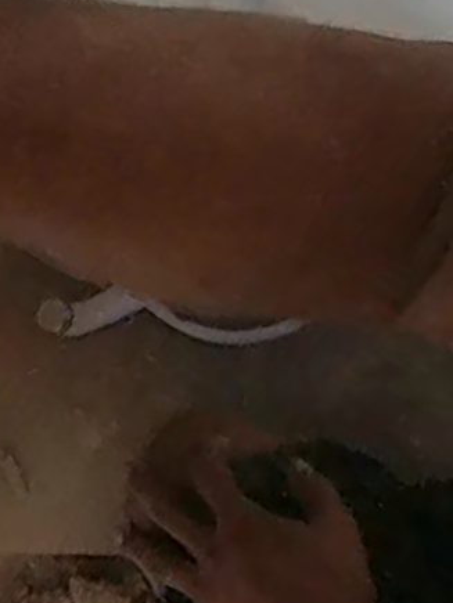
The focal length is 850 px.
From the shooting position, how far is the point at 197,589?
0.556 metres

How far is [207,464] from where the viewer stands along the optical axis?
59.2cm

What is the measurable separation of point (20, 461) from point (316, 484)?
0.289 meters

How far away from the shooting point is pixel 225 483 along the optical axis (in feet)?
1.886

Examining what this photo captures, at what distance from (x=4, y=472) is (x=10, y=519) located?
1.56 inches

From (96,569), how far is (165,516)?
9.45 inches

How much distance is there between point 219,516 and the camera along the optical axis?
55.9cm

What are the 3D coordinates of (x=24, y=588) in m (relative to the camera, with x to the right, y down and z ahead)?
(-0.183, 0.257, 0.775)

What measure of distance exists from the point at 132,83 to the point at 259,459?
37.6 cm

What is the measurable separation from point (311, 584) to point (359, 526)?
0.168 feet

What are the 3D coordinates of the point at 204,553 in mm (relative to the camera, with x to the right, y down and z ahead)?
(-15, 156, 549)

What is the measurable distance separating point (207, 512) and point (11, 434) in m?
0.247

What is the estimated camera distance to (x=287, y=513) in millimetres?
557

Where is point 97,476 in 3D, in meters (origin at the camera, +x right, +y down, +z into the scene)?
(-0.114, 0.153, 0.755)

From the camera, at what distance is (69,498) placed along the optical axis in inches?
29.53

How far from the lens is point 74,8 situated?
0.242 meters

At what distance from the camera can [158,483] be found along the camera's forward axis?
0.593m

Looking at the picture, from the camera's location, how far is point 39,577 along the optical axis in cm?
77.7
